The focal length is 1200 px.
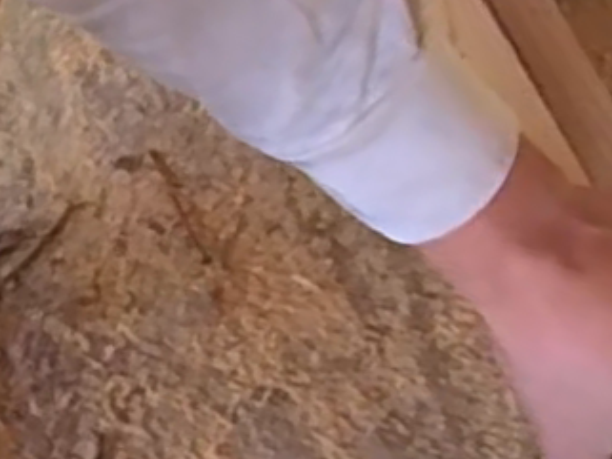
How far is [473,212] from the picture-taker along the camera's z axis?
40.6 cm

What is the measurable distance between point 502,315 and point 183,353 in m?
0.316

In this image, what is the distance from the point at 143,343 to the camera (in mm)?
710

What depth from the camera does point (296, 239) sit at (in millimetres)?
746

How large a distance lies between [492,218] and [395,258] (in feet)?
1.091

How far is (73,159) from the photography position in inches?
29.94

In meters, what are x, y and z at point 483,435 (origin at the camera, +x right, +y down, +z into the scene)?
(0.100, 0.118, 0.703)

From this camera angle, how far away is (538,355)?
433mm

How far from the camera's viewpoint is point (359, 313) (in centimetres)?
72.9

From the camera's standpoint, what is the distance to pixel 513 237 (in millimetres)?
417

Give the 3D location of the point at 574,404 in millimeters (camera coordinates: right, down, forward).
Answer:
(93, 62, 435)

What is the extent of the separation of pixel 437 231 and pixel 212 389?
1.066 feet

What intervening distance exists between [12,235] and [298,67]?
41.1 centimetres

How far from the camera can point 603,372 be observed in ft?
1.415

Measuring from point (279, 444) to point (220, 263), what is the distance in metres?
0.117

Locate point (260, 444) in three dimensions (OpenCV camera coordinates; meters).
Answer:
(-0.027, 0.124, 0.691)

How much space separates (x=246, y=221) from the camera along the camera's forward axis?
0.750m
